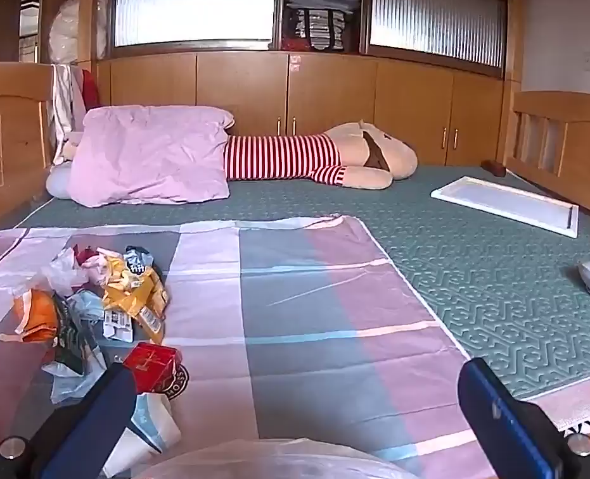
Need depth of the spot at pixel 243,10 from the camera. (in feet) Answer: 4.8ft
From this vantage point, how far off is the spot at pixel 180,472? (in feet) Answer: 0.8ft
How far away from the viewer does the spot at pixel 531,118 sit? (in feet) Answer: 4.8ft
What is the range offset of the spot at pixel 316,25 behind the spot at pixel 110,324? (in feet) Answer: 3.7ft
